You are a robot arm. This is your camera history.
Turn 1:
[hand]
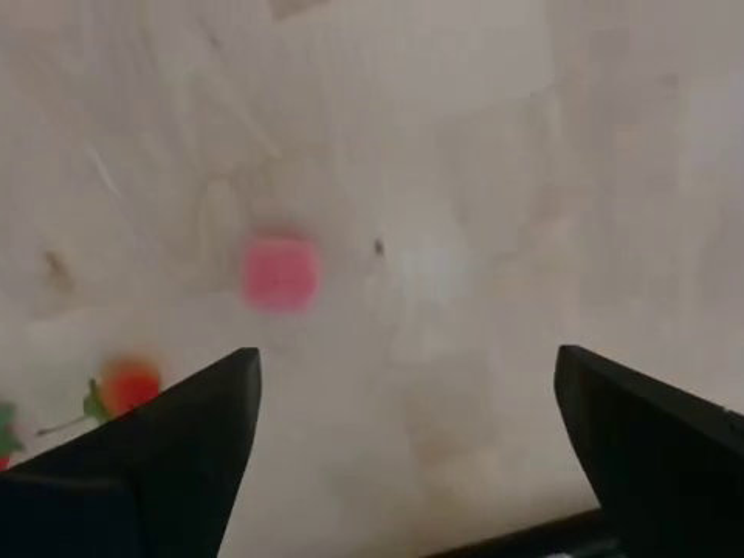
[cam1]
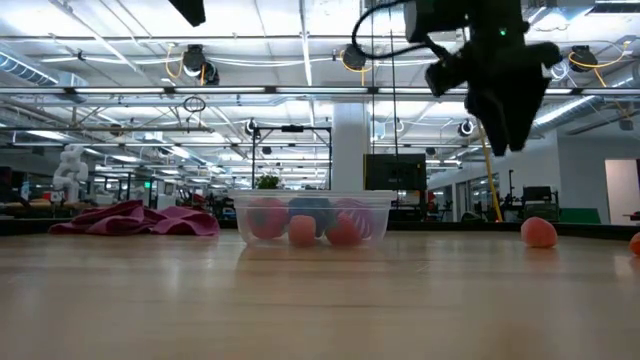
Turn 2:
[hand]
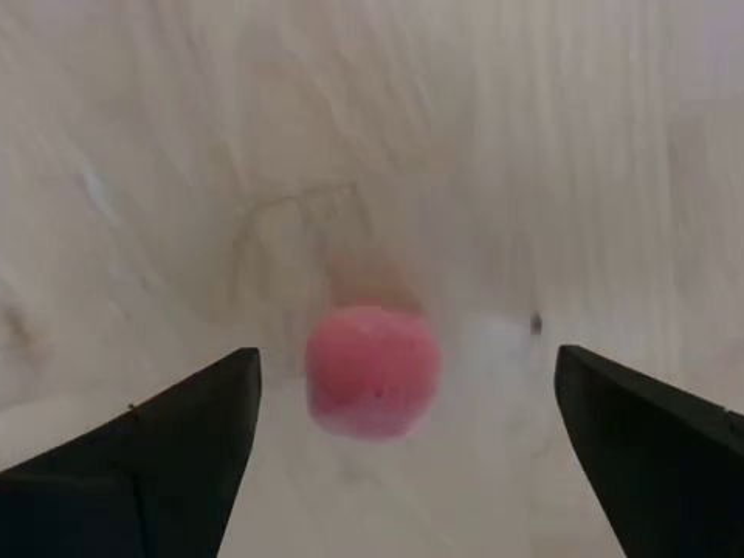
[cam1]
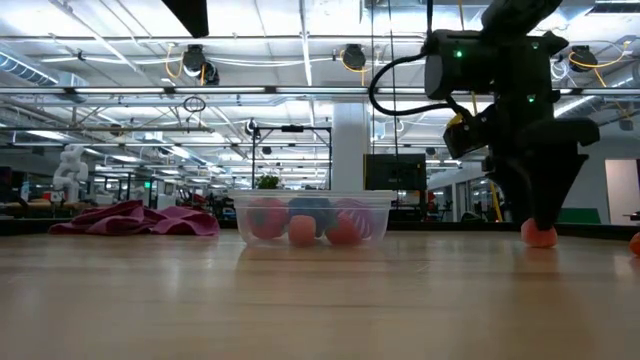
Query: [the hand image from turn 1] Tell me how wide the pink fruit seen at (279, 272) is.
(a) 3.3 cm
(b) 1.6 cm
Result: a
